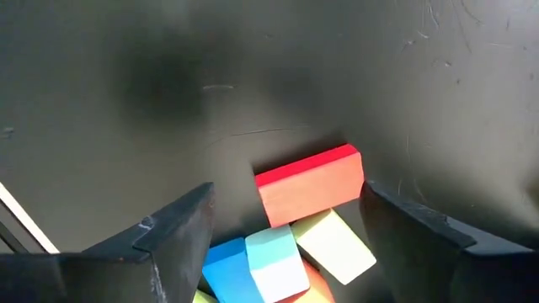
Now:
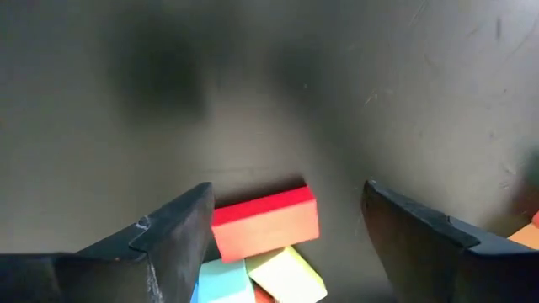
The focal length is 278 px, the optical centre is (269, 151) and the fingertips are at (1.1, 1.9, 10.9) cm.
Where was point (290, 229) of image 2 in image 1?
[335, 187]
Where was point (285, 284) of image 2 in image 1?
[332, 252]
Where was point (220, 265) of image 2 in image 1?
[268, 232]
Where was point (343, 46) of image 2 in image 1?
out of view
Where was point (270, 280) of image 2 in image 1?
[316, 248]
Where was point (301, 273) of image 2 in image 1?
[348, 239]
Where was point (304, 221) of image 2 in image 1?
[349, 178]
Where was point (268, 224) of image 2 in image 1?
[313, 183]
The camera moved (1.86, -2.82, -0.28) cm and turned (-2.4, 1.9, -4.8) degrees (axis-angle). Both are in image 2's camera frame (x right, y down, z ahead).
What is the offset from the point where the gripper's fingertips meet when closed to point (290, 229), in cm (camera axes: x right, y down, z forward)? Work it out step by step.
Match in image 1: (335, 187)
Lens distortion: small
With the camera's turn undone = (335, 187) rotated by (2.4, -1.9, 4.8) degrees = (322, 180)
Disparity in y = 180 - 229 = -49 px
Pixels from centre = 180 - 151 = 29 px
Depth = (focal length * move down - pixels from centre * move ahead) / disparity = (278 * (-2.82) - 29 * (-0.28)) / (-49) = (-783.96 - (-8.12)) / (-49) = -775.84 / (-49) = 15.8 cm
Right of the camera = (x - centre x) * depth / focal length = (290 - 269) * 15.8 / 278 = 1.2 cm
Down from the camera = (y - centre y) * depth / focal length = (229 - 151) * 15.8 / 278 = 4.4 cm
From the fingertips = (right, down, depth) - fingertips = (1.2, 4.4, 15.8) - (1.1, 1.9, 10.9) = (0.1, 2.5, 4.9) cm
If I closed now, would that point be between the fingertips? no
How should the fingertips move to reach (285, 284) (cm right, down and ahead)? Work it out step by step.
Match in image 1: (332, 252)
Lens distortion: small
With the camera's turn undone = (332, 252) rotated by (2.4, -1.9, 4.8) degrees = (314, 243)
Disparity in y = 243 - 284 = -41 px
Pixels from centre = 243 - 151 = 92 px
Depth = (focal length * move down - pixels from centre * move ahead) / disparity = (278 * (-2.82) - 92 * (-0.28)) / (-41) = (-783.96 - (-25.76)) / (-41) = -758.2 / (-41) = 18.5 cm
Right of the camera = (x - centre x) * depth / focal length = (285 - 269) * 18.5 / 278 = 1.1 cm
Down from the camera = (y - centre y) * depth / focal length = (284 - 151) * 18.5 / 278 = 8.9 cm
From the fingertips = (right, down, depth) - fingertips = (1.1, 8.9, 18.5) - (1.1, 1.9, 10.9) = (0.0, 7.0, 7.6) cm
If I closed now, would that point be between the fingertips? no
